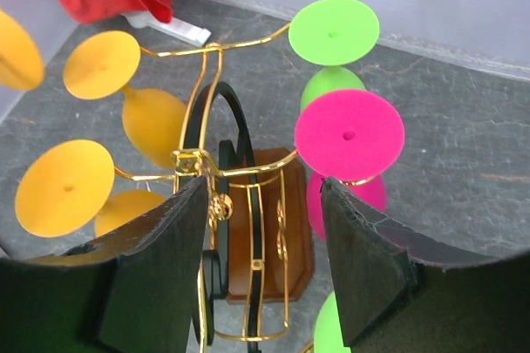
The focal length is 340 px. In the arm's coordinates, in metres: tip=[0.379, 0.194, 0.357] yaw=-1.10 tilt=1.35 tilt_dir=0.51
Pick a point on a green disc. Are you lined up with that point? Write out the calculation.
Green disc: pixel (336, 30)
Going straight down, the gripper lands at: (309, 274)
Offset right in the image ≈ 0.046 m
Offset up in the image ≈ 0.166 m
Image right, in the arm's axes = (cos(yaw), sin(yaw)) = (cos(-1.10), sin(-1.10)) = (0.454, -0.891)
Image up, in the arm's axes = (-sin(yaw), cos(yaw)) = (0.891, 0.454)
Move = offset right · image right + offset up · image up = 0.046 · (0.454, -0.891) + 0.166 · (0.891, 0.454) = (0.169, 0.034) m
Goal = tip + move = (0.379, 0.194) + (0.169, 0.034) = (0.548, 0.228) m
Length of the move = √(0.169² + 0.034²) = 0.172 m
Lined up (within 0.02 m)? 0.172 ≥ 0.02, so no
